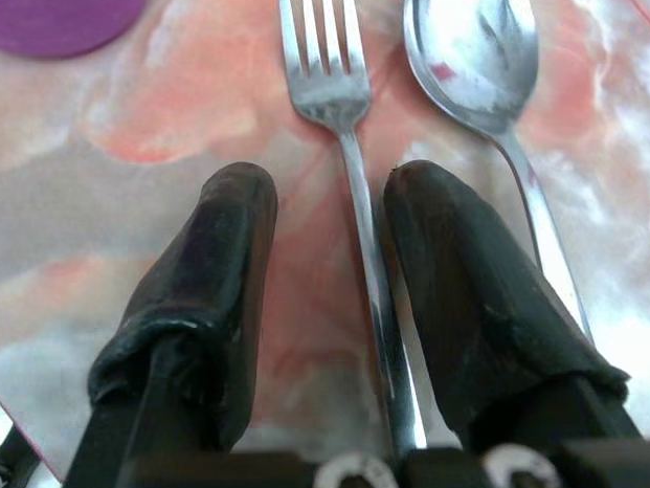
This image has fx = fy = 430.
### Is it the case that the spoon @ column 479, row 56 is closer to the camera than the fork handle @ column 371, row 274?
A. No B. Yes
A

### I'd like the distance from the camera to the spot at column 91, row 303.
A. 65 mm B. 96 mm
B

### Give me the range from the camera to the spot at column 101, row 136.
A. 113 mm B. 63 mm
A

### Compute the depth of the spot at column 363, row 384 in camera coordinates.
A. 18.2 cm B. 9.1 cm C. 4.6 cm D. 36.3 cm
B

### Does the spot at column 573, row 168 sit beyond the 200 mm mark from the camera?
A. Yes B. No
B

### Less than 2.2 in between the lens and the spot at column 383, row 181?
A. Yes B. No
B

